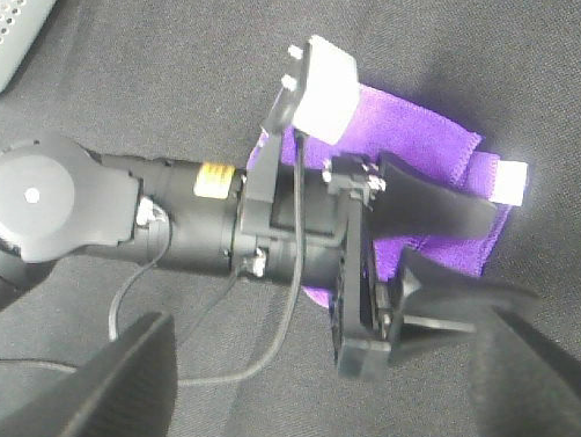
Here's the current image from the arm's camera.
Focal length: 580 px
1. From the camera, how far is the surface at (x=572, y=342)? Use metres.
0.320
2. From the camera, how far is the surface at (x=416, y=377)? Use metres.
0.359
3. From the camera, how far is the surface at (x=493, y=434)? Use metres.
0.108
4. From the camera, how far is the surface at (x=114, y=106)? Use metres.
0.486
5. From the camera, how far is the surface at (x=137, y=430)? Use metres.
0.100
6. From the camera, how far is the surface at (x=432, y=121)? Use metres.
0.352
